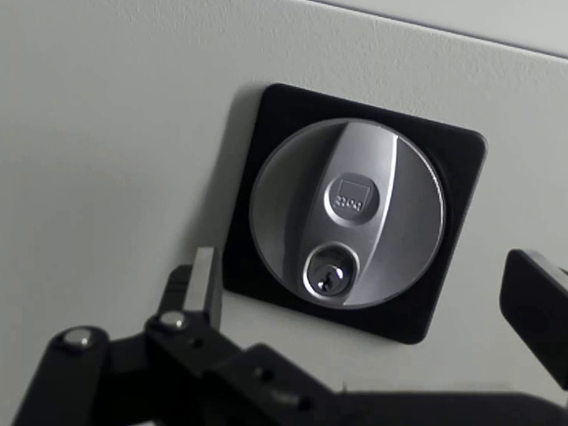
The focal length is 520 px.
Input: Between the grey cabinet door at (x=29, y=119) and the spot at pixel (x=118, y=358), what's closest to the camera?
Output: The spot at pixel (x=118, y=358).
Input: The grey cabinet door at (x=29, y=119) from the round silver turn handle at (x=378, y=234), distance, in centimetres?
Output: 15.2 centimetres.
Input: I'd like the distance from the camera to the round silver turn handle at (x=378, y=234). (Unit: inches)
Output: 7.7 inches.
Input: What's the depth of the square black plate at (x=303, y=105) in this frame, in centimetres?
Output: 20.1 centimetres.
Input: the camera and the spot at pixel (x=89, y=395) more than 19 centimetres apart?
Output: No.
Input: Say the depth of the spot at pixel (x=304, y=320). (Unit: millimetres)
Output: 216 millimetres.
